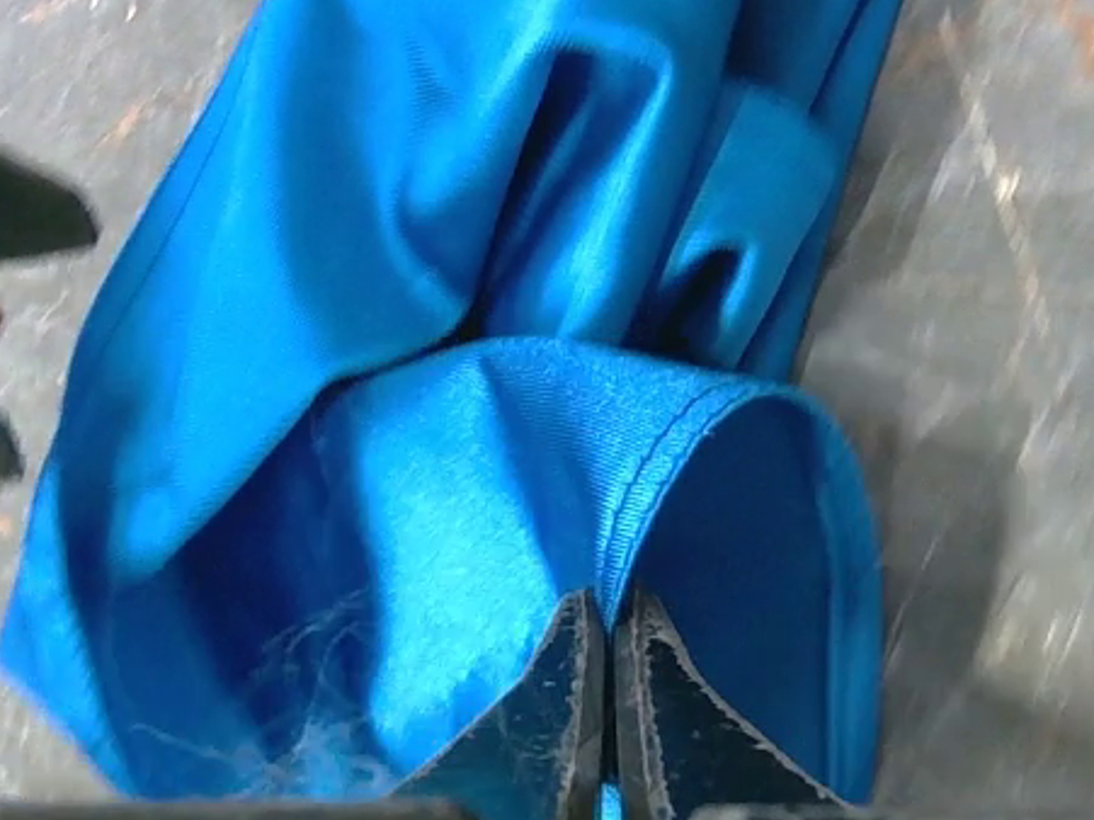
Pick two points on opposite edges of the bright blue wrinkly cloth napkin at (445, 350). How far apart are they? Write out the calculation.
Physical size ≈ 13.9 cm
Edge pixels: (84, 333), (789, 368)
Size in pixels = √((789 − 84)² + (368 − 333)²) = 706 px
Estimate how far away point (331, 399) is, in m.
0.194
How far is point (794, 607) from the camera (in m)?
0.161
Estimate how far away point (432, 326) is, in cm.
18.6
